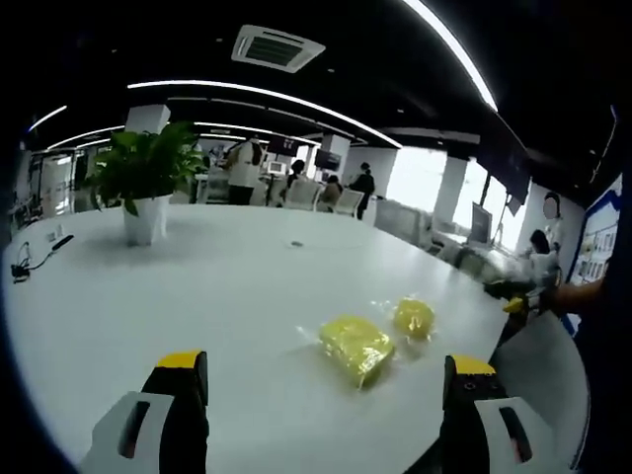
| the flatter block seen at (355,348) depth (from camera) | 24.3 centimeters. |
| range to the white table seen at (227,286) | 35.2 centimeters. |
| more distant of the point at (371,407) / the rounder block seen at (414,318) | The rounder block seen at (414,318). |
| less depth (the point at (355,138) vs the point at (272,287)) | The point at (272,287). |
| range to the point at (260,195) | 311.7 centimeters. |
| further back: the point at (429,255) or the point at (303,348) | The point at (429,255). |
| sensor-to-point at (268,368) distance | 22.1 centimeters. |
